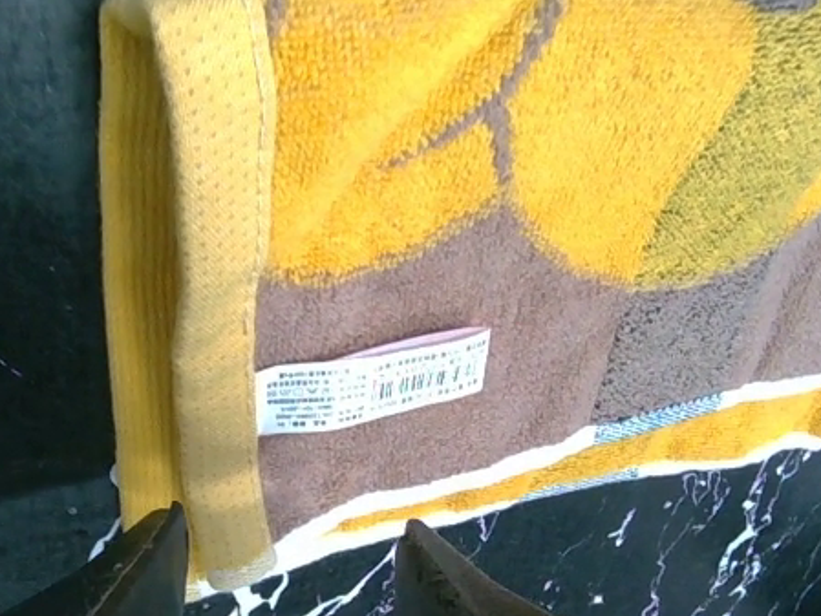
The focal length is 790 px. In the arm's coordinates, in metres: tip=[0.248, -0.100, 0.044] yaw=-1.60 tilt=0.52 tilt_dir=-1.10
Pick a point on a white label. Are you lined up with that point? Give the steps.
White label: at (324, 395)
Spot straight below the gripper: (251, 471)
Error right in the image ≈ 0.016 m
Error up in the image ≈ 0.013 m
Image right, in the arm's axes = (cos(yaw), sin(yaw)) = (cos(-1.60), sin(-1.60)) = (-0.029, -1.000)
Image up, in the arm's axes = (-sin(yaw), cos(yaw)) = (1.000, -0.029)
Move = error right * image right + error up * image up = 0.016 * (-0.029, -1.000) + 0.013 * (1.000, -0.029) = (0.013, -0.016) m
Goal = tip + move = (0.248, -0.100) + (0.013, -0.016) = (0.261, -0.116) m
Length of the move = sqrt(0.013^2 + (-0.016)^2) = 0.021 m
Lined up (within 0.02 m)? 0.021 >= 0.02, so no
